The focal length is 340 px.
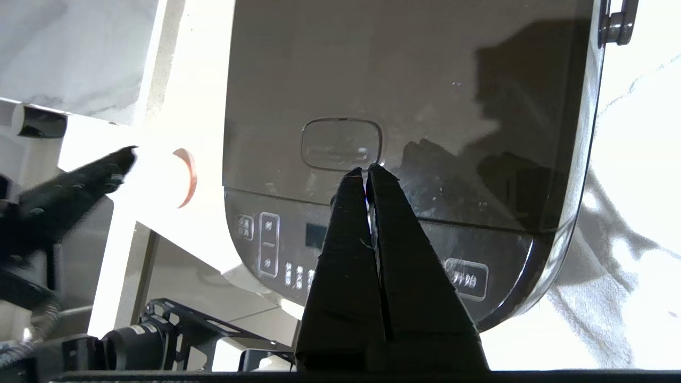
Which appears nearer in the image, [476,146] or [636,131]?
[476,146]

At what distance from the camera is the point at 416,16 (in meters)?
0.18

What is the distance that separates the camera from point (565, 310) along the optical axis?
30.3 centimetres

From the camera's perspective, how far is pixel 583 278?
296mm

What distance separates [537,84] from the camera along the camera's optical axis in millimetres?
151

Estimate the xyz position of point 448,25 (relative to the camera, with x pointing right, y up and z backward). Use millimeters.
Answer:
(53, 85, -172)

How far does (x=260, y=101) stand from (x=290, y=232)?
98 millimetres

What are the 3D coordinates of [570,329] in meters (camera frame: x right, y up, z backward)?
(0.202, -0.121, -0.301)

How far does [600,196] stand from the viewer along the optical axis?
29.1 centimetres

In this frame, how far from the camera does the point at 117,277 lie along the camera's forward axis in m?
0.72

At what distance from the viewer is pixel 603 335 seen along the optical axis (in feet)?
0.95

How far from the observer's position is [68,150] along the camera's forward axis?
87.7cm

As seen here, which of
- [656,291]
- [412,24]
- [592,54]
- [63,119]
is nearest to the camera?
[592,54]

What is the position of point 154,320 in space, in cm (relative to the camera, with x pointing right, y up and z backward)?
(-31.6, -21.3, -56.7)

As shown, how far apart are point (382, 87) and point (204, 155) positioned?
0.46 m

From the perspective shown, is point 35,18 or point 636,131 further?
point 35,18

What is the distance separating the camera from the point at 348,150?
0.20 metres

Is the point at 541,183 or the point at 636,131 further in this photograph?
the point at 636,131

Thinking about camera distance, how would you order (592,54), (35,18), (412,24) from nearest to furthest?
(592,54) → (412,24) → (35,18)

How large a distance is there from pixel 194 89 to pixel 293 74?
44.4 cm

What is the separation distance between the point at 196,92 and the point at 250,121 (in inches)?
16.02

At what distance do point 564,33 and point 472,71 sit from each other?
0.04 m

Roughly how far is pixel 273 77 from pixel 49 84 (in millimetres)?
531
